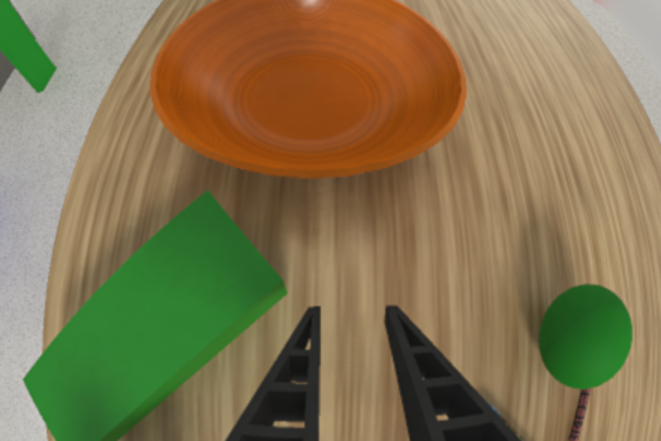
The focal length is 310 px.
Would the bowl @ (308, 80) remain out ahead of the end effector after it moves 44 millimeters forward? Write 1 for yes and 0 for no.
1

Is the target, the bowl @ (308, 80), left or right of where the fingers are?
Measured against the claw, the bowl @ (308, 80) lies left.

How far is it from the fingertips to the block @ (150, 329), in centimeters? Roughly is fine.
Measured from the fingertips, the block @ (150, 329) is 8 centimeters away.

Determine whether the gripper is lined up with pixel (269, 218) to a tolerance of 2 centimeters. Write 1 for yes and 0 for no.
0

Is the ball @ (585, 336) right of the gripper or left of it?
To bring the tool in line with the ball @ (585, 336), nudge it right.

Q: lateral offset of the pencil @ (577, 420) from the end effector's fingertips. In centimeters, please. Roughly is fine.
I need to move sideways to line up with the pencil @ (577, 420), and the move is 15 centimeters right.

